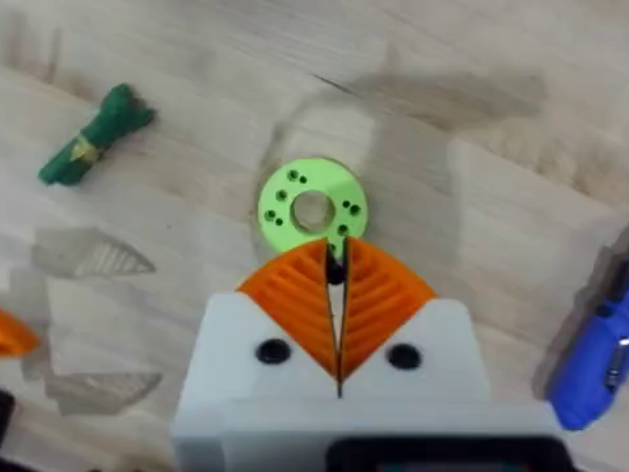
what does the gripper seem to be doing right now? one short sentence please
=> it seems to be picking up or placing a round part with a hole in the middle.
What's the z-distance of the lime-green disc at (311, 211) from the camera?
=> 40.6 cm
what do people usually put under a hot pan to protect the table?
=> a trivet or heat-proof mat
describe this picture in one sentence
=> a white gripper with orange fingers is at the edge of a lime-green ring with small holes on a pale wood-look surface, with a dark green bundle to the left and a blue object to the right.
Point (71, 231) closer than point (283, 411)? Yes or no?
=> no
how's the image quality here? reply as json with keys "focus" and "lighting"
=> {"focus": "a bit soft and blurry", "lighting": "bright enough, with soft shadows"}
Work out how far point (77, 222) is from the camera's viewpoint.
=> 41.8 cm
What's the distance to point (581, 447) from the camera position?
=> 45.3 cm
